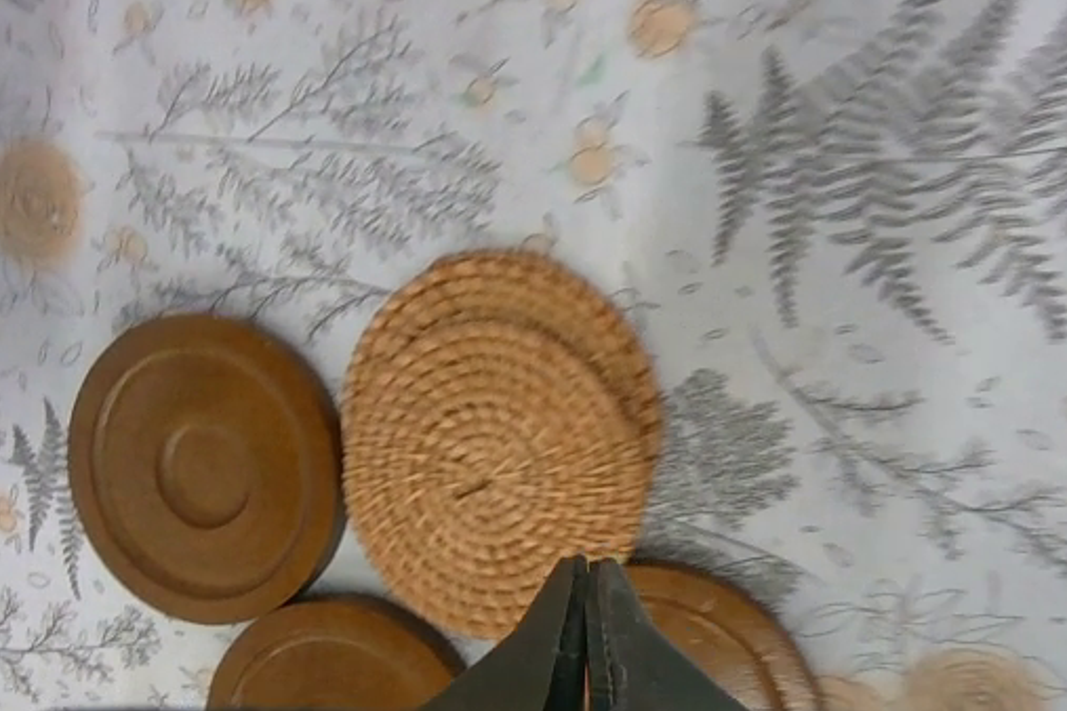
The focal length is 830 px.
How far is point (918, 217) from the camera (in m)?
0.227
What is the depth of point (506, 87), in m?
0.252
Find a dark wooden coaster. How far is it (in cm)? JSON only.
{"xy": [203, 430], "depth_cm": 28.5}
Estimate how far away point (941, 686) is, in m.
0.242
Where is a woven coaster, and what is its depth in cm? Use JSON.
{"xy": [493, 463], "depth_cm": 25.6}
